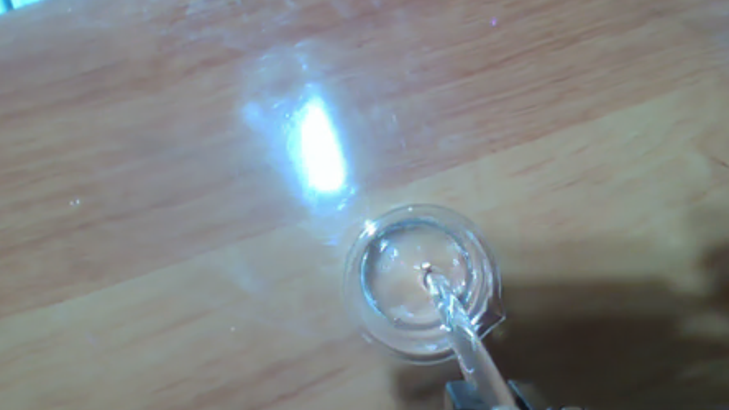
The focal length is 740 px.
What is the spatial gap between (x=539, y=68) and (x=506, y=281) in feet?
0.396

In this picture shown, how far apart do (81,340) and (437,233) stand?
0.214 meters

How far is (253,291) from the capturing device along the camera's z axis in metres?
0.423

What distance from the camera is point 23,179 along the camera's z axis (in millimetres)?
429

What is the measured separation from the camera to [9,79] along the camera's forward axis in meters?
0.429

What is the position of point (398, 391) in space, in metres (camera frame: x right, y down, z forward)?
(0.019, 0.106, 0.420)

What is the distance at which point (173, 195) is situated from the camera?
425mm

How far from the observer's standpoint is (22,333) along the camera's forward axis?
16.87 inches

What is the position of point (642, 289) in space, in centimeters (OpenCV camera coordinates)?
(15.6, 4.7, 41.5)

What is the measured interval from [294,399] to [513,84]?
0.217 meters

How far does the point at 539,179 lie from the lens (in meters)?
0.417

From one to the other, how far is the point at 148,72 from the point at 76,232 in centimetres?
10.0

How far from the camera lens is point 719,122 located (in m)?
0.412

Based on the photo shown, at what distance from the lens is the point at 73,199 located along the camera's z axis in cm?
42.8

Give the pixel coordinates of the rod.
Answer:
[462,338]
